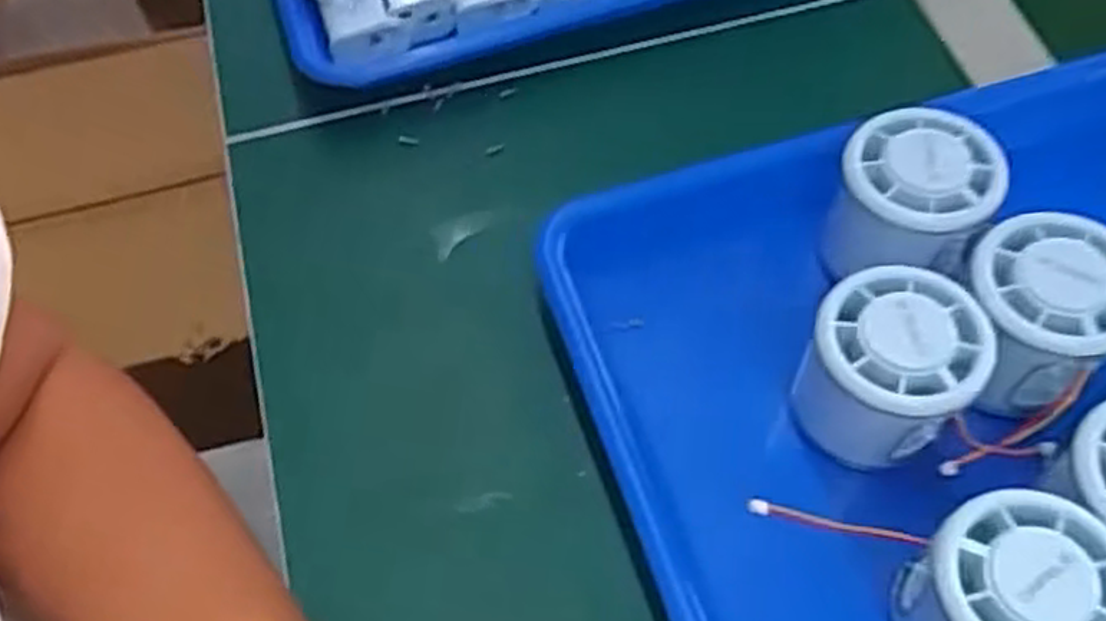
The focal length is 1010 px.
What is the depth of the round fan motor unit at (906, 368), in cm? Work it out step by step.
Opposite edges: (797, 368), (995, 367)
Physical span ≈ 7.2 cm
Span in the image = sqrt((995 - 797)^2 + (368 - 367)^2) = 198 px
Depth = focal length * physical span / span in the image = 1010 * 7.2 / 198 = 36.7 cm
